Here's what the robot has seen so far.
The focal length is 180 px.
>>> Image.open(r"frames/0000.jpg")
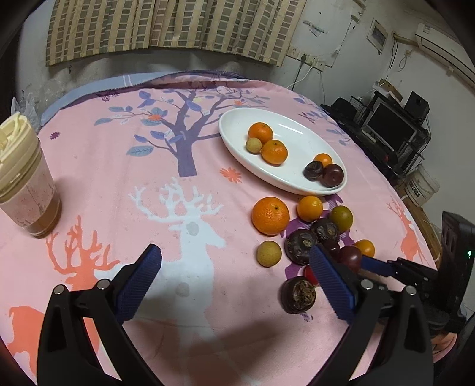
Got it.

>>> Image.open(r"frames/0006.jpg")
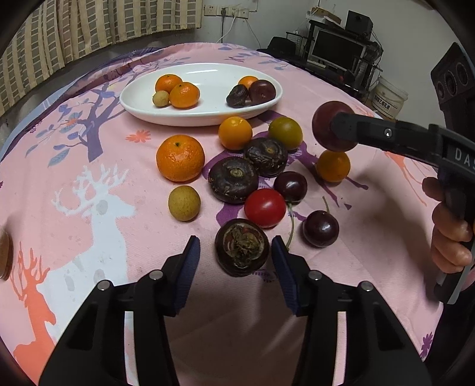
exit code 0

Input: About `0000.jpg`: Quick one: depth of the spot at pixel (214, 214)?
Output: The estimated depth of the spot at pixel (214, 214) from the camera is 8.1 inches.
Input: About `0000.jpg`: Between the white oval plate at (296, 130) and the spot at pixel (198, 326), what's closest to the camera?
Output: Between the white oval plate at (296, 130) and the spot at pixel (198, 326), the one closer to the camera is the spot at pixel (198, 326).
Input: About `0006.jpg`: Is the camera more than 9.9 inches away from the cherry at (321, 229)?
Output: Nope.
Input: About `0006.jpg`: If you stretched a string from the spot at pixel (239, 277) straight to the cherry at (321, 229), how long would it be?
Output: The direct distance between the spot at pixel (239, 277) and the cherry at (321, 229) works out to 2.7 inches.
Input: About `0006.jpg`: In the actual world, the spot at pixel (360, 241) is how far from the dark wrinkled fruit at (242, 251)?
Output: The actual distance between the spot at pixel (360, 241) and the dark wrinkled fruit at (242, 251) is close to 4.5 inches.
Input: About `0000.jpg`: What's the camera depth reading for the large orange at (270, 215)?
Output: The distance between the lens and the large orange at (270, 215) is 7.6 inches.
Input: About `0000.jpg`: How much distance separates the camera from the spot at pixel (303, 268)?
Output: The camera is separated from the spot at pixel (303, 268) by 7.4 inches.
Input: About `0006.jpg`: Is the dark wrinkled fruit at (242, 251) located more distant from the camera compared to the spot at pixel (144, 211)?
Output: Nope.
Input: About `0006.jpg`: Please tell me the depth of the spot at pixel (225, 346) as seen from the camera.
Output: Measured from the camera, the spot at pixel (225, 346) is 3.4 inches away.
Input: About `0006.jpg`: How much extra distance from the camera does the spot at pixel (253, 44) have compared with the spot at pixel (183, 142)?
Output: The depth offset of the spot at pixel (253, 44) relative to the spot at pixel (183, 142) is 34.1 inches.
